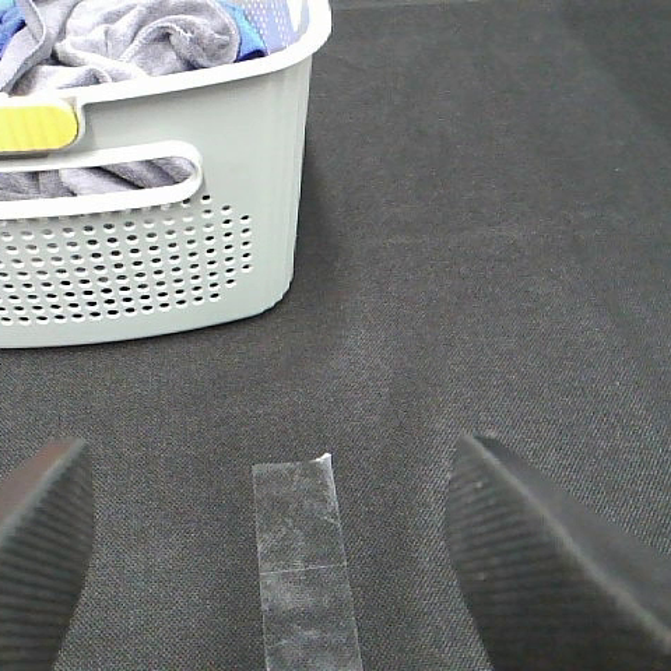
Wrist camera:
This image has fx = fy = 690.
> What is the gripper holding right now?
Nothing, its fingers are empty
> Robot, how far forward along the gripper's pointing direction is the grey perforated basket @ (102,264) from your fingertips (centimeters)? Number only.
25.6
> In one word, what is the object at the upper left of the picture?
Basket
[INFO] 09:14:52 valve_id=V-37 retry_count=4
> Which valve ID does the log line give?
The log line gives the valve ID as V-37.
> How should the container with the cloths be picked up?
By its handles, keeping it level
